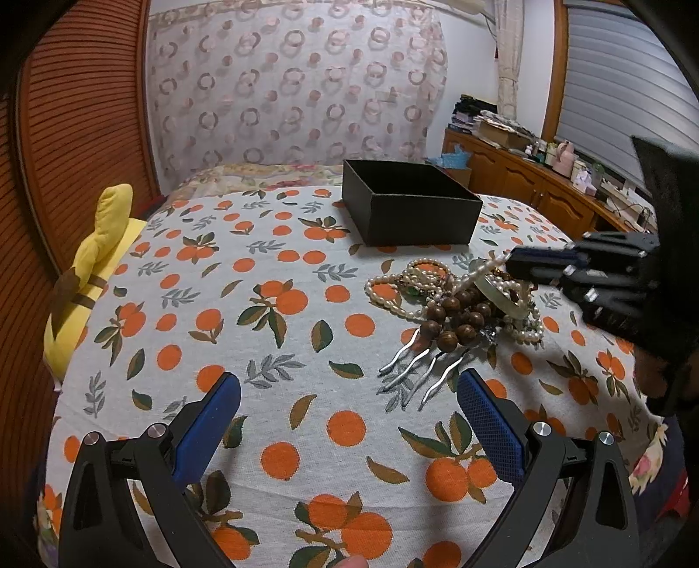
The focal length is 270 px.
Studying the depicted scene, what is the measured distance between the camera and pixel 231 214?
0.306 meters

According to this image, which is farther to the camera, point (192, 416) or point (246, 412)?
point (246, 412)

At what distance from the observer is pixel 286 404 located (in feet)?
0.467

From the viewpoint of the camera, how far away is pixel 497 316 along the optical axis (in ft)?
0.613

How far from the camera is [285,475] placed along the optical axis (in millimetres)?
112

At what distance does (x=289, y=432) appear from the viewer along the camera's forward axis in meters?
0.130

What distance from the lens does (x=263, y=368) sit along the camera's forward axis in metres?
0.158

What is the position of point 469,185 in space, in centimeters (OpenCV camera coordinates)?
(92.6, -86.1, 179.7)

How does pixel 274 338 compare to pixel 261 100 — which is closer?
pixel 274 338

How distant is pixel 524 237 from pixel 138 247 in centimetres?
51.9

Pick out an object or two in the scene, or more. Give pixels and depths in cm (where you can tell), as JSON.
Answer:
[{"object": "cloth", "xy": [262, 306], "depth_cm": 19.6}, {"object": "yellow plush toy", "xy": [92, 271]}, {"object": "pale jade bangle", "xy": [503, 293]}, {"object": "brown wooden bead bracelet", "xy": [455, 315]}, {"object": "black open box", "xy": [411, 206], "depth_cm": 23.9}, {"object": "wooden cabinet", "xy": [538, 188], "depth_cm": 119.7}]

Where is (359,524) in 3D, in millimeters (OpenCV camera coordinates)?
(5, 110, 95)

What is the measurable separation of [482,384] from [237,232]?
0.273 m

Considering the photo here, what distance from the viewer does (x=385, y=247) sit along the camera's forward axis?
268 mm

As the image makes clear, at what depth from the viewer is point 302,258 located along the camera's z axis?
0.244 meters

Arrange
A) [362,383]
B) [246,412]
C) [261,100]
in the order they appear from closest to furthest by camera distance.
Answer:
[246,412]
[362,383]
[261,100]

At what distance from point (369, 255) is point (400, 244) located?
0.040 meters

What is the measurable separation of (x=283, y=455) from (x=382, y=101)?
2259 millimetres
